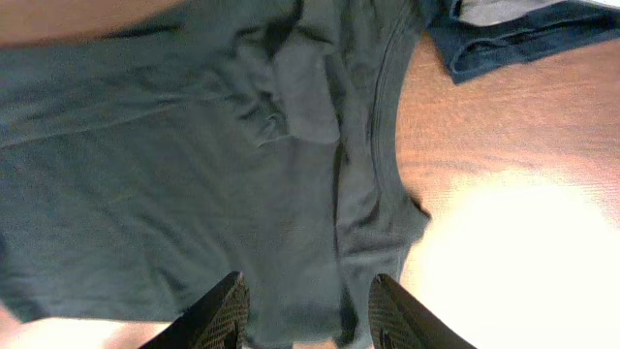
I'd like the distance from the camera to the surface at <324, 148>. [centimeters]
33.6

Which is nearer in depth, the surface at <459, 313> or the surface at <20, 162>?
surface at <459, 313>

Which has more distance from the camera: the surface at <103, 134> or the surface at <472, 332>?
surface at <103, 134>

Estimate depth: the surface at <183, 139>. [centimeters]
37.8

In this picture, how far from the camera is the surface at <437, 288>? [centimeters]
33.5

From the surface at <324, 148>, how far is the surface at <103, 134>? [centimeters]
29.3

